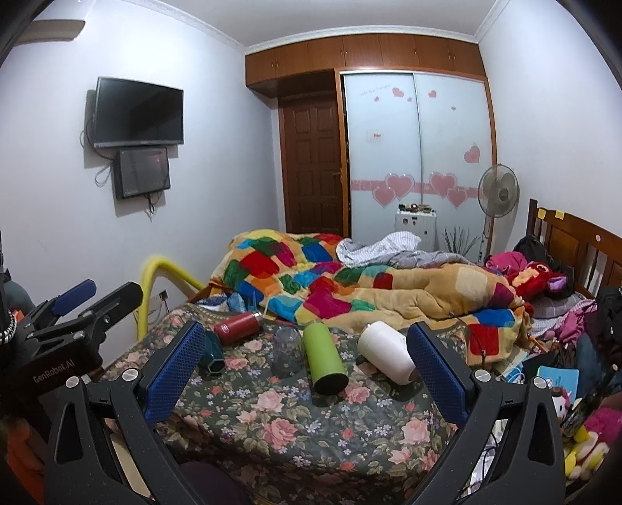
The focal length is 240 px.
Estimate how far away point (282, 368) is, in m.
0.474
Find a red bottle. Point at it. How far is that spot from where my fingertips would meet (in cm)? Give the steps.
Where the fingertips would meet: pixel (305, 323), depth ≈ 12.9 cm
Red bottle: pixel (245, 325), depth ≈ 57.5 cm
Forward = object depth − fingertip depth = 57.5 − 12.9 = 44.6 cm
Right of the fingertips ≈ -14.8 cm
Down from the fingertips ≈ 13.5 cm
Total distance = √(forward² + right² + down²) = √(44.6² + (-14.8)² + 13.5²) = 48.9 cm
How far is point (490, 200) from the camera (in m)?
1.380
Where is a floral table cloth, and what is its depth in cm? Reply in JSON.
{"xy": [292, 444], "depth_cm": 31.0}
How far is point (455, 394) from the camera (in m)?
0.067
